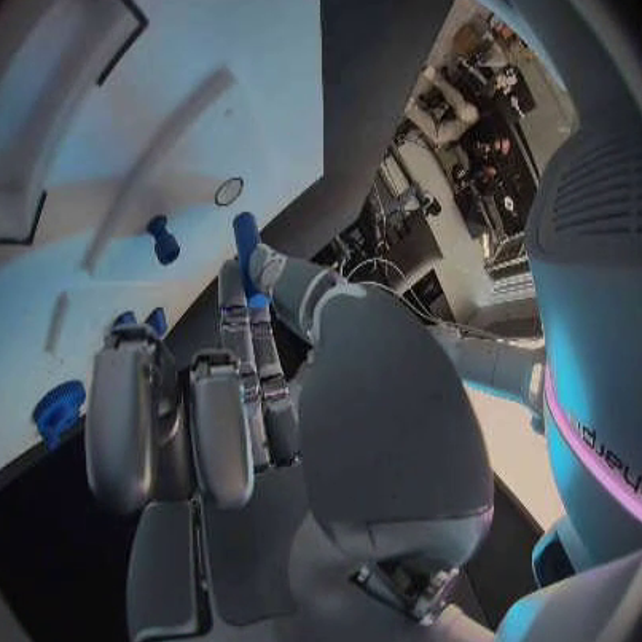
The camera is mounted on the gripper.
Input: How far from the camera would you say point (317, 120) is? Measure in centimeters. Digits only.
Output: 14.0
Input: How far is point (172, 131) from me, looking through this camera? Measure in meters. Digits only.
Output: 0.066
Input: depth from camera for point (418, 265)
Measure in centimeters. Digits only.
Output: 136.2
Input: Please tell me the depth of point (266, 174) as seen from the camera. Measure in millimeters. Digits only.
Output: 153
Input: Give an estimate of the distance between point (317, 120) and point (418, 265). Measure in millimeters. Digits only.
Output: 1401
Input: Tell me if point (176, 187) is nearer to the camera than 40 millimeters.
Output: No
